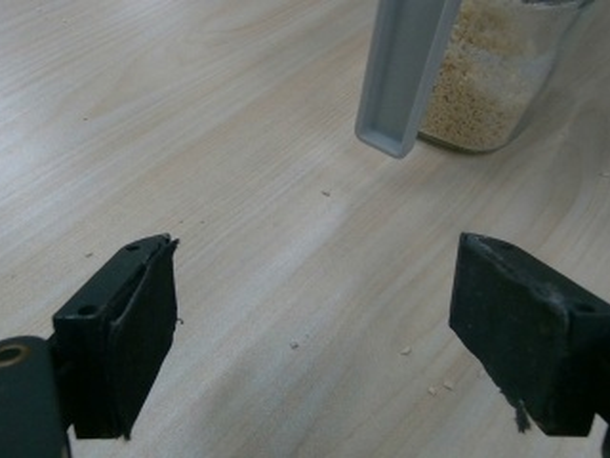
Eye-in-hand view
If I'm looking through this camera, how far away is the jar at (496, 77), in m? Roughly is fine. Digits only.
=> 0.15
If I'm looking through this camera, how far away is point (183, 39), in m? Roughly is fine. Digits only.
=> 0.24
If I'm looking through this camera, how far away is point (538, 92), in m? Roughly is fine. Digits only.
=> 0.17
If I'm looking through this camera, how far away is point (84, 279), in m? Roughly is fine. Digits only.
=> 0.15
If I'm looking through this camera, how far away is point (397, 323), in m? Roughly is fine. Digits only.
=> 0.14
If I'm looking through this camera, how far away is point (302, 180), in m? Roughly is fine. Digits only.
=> 0.17
